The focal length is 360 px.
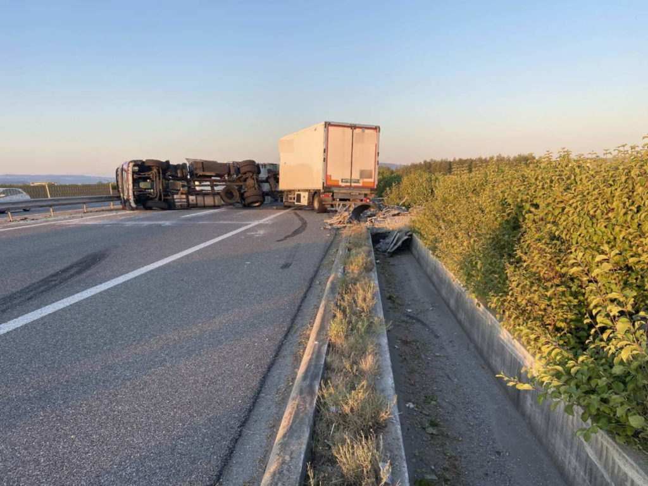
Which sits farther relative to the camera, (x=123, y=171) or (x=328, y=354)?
(x=123, y=171)

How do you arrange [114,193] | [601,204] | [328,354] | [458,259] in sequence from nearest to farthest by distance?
1. [601,204]
2. [328,354]
3. [458,259]
4. [114,193]

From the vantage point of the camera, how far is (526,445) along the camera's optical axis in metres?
2.87

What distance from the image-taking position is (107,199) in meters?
20.3

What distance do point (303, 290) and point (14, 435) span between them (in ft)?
12.2

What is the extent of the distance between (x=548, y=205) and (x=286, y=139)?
1648 cm

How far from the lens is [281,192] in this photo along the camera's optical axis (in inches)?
833

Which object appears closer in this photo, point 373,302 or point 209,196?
point 373,302

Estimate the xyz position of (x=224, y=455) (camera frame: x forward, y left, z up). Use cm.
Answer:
(233, 64, -136)

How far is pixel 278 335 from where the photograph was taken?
161 inches

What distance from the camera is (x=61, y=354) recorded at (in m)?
3.56

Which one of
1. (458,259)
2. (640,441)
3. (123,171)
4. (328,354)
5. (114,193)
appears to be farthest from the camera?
(114,193)

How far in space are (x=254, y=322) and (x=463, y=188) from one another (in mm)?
4411

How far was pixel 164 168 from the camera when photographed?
61.4 feet

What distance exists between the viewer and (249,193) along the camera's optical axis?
806 inches

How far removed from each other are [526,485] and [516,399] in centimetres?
92

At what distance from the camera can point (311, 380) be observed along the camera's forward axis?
293cm

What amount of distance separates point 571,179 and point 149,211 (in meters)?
18.8

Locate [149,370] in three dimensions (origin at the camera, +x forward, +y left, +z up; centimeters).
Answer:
(329, 158, -115)

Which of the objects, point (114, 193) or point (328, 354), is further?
point (114, 193)

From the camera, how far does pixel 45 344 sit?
3764mm

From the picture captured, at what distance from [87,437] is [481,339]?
153 inches

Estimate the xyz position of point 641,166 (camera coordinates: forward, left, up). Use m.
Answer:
(2.68, -2.34, 0.57)
